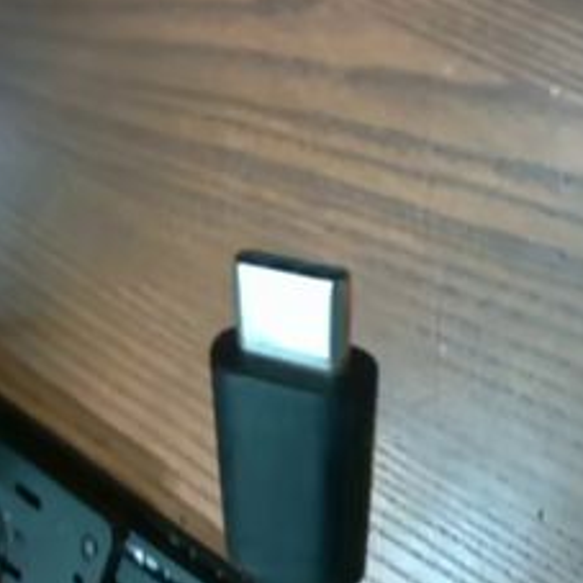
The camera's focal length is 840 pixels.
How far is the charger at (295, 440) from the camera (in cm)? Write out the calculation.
Real size ~ 1.5 cm
Edges: (217, 440), (373, 440)
Apparent size = 373 - 217 = 156 px
Depth = focal length * real size / apparent size = 840 * 1.5 / 156 = 8.1 cm
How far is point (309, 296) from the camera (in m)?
0.073
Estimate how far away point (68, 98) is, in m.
0.315
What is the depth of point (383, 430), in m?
0.287
